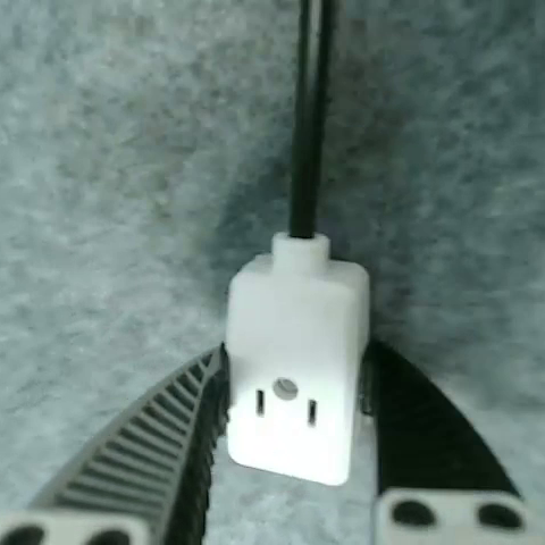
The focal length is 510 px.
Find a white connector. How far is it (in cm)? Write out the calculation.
Position in the image: (298, 329)
Endpoints: (227, 352), (359, 362)
Size in the image = sqrt((359 - 227)**2 + (362 - 352)**2) = 132 px
True size ~ 3.1 cm
Depth = focal length * true size / size in the image = 510 * 3.1 / 132 = 12.0 cm
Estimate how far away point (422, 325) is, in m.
0.130
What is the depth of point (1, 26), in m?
0.143
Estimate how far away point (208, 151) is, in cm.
13.3
